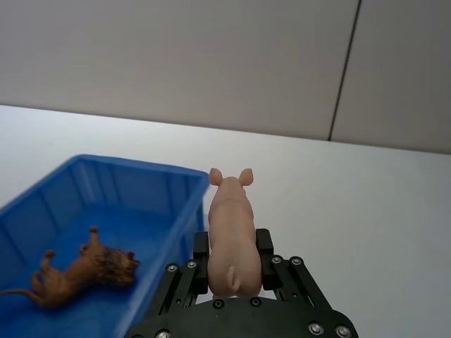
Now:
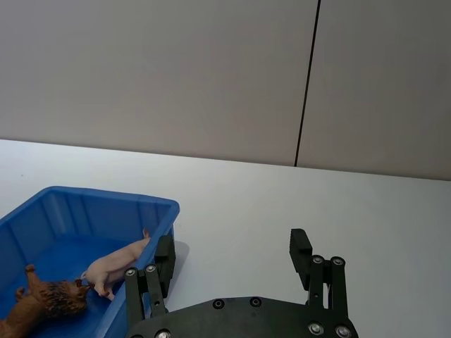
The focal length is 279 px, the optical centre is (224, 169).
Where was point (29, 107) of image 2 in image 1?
[56, 73]
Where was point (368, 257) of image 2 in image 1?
[408, 240]
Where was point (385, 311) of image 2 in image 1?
[428, 299]
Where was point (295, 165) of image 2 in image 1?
[329, 138]
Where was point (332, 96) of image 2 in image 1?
[376, 65]
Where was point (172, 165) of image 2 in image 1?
[198, 136]
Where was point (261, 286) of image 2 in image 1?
hidden
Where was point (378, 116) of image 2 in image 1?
[427, 88]
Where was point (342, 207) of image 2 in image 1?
[380, 186]
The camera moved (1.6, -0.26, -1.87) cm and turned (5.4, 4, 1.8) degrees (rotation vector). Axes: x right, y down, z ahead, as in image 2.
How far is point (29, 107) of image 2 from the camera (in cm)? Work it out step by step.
Match in image 1: (56, 73)
Lens distortion: small
Without the rotation = (56, 73) rotated by (-5.4, -4, -1.8) degrees = (31, 104)
Parallax in y = 104 - 107 = -3 px, too small to triangulate
Depth: about 60.5 cm
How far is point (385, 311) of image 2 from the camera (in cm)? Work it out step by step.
Match in image 1: (428, 299)
Lens distortion: small
Without the rotation = (428, 299) rotated by (-5.4, -4, -1.8) degrees = (413, 319)
Parallax in x = 413 - 385 = 28 px
Pixels from centre = 413 - 224 = 189 px
Depth = (focal length * move right - pixels from centre * move ahead) / parallax = (279 * 1.6 - 189 * (-1.87)) / 28 = (446.4 - (-353.43)) / 28 = 799.83 / 28 = 28.6 cm
